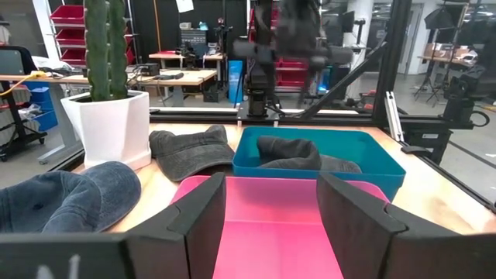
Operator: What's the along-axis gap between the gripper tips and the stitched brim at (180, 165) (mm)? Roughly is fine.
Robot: 321
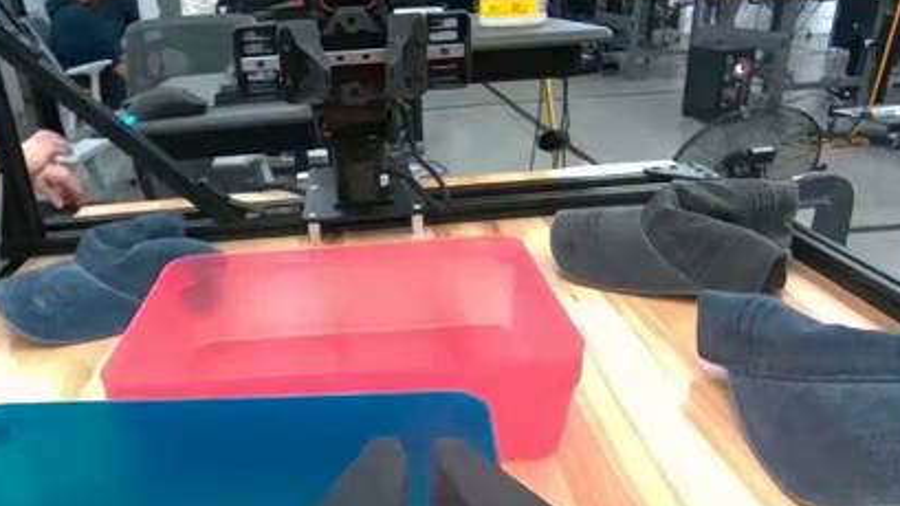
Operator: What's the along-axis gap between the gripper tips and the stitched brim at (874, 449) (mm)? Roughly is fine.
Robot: 197
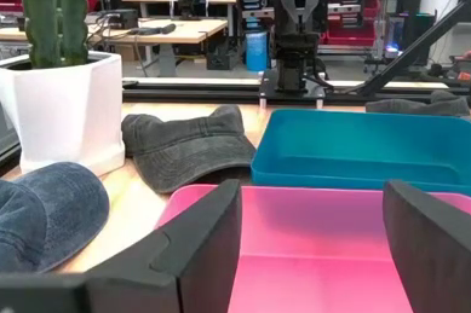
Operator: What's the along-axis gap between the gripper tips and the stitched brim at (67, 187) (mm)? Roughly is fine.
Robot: 251
